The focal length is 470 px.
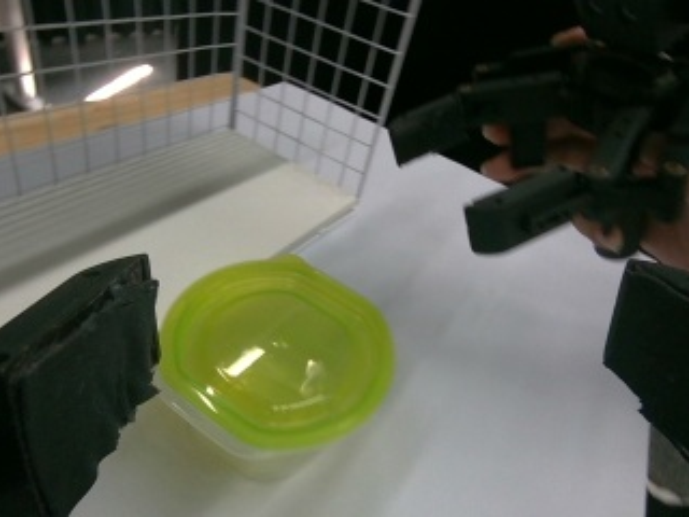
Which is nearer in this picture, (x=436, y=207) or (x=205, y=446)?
(x=205, y=446)

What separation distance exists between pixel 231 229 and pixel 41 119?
0.265 metres

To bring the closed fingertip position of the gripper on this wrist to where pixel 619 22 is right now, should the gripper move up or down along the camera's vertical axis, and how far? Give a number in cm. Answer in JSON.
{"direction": "up", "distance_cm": 10.9}

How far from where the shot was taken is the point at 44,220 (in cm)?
30.1

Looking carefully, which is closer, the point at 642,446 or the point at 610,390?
the point at 642,446

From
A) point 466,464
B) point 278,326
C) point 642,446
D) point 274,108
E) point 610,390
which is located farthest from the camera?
point 274,108

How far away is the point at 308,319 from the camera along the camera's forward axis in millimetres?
235

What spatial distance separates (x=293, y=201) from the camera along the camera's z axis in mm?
391

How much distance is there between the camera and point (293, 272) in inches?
9.86

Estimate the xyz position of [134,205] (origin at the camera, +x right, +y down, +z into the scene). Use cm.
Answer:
(-15.2, -3.8, 33.5)

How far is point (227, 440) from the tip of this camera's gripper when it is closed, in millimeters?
100

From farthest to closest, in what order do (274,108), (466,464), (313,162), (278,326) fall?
1. (274,108)
2. (313,162)
3. (466,464)
4. (278,326)

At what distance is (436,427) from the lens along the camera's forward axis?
0.270m

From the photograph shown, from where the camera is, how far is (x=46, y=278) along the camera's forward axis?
0.265 meters

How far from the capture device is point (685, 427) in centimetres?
7.5

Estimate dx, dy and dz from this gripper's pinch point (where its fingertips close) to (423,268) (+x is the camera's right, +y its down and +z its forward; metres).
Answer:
(0.056, 0.000, 0.272)

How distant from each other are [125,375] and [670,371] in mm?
90

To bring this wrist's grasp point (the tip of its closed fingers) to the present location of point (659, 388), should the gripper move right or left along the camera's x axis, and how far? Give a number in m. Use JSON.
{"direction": "right", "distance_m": 0.045}

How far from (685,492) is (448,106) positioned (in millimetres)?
260

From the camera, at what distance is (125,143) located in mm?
401

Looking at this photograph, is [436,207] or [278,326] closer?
[278,326]

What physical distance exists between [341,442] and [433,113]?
0.179 metres

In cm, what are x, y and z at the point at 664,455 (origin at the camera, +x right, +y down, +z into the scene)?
(19.9, 12.3, 29.1)

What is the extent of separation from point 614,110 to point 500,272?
220mm

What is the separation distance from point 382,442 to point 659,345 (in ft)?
0.647

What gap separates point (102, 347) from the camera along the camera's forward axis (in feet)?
0.231

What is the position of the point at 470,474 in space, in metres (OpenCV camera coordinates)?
(0.068, 0.117, 0.252)
